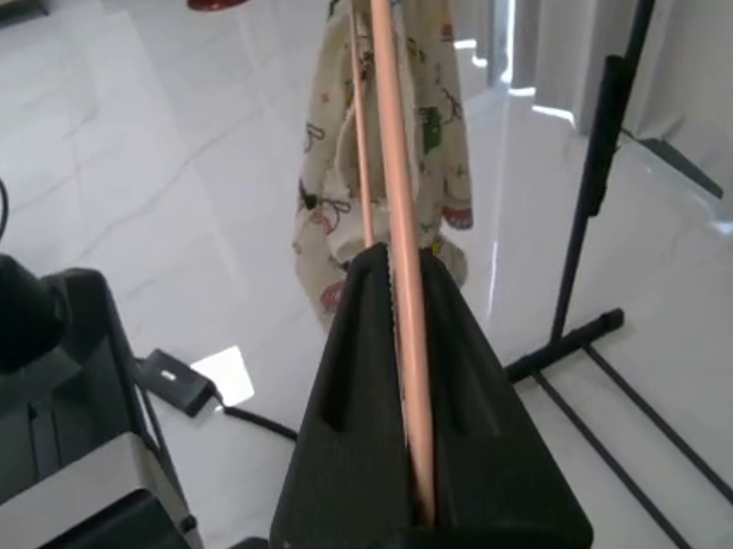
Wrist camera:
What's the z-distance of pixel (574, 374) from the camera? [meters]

1.281 meters.

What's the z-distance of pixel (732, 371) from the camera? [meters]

1.236 meters.

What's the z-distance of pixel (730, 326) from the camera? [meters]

1.309 meters.

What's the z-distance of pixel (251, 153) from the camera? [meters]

1.967 meters.

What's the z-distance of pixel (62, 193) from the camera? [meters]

1.942 meters.

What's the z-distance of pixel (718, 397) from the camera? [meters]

1.202 meters.

